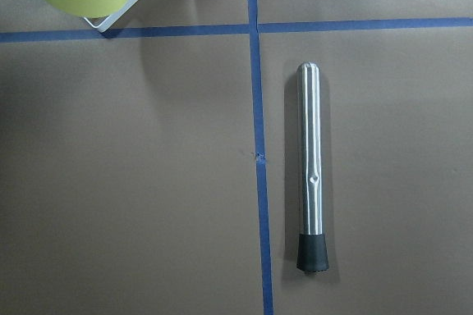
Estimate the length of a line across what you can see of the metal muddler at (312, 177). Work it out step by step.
Actual span ~ 20.4 cm
Opposite edges: (312, 63), (312, 271)
Apparent span = 271 - 63 = 208 px
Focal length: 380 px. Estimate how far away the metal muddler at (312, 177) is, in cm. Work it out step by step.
Depth = focal length * actual span / apparent span = 380 * 20.4 / 208 = 37.3 cm
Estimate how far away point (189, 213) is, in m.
0.389
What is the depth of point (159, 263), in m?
0.387
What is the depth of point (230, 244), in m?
0.391
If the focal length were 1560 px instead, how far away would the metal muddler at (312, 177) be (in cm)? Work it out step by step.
Depth = focal length * actual span / apparent span = 1560 * 20.4 / 208 = 153.0 cm
